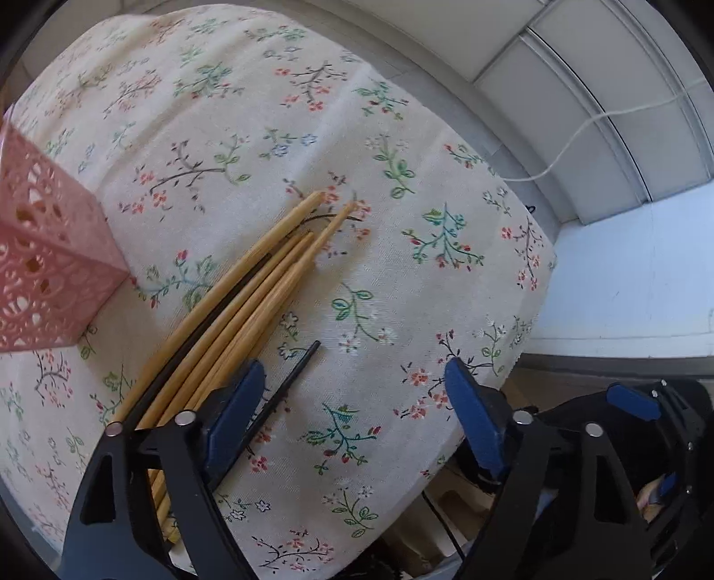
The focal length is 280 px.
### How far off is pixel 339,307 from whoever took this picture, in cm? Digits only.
14

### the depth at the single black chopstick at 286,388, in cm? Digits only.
13

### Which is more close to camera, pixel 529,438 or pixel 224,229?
pixel 529,438

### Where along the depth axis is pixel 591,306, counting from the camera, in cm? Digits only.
34

